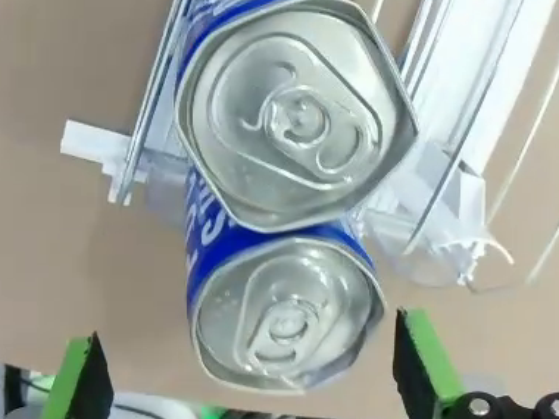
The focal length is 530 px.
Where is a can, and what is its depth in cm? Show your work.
Position in the image: (294, 116)
Endpoints: (190, 159), (374, 28)
Apparent size = √((374 − 190)² + (159 − 28)²) = 226 px
Real size ≈ 4.7 cm
Depth = focal length × real size ÷ apparent size = 530 × 4.7 ÷ 226 = 11.0 cm
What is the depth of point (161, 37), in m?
0.23
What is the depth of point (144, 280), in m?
0.29
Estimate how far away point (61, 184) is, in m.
0.26
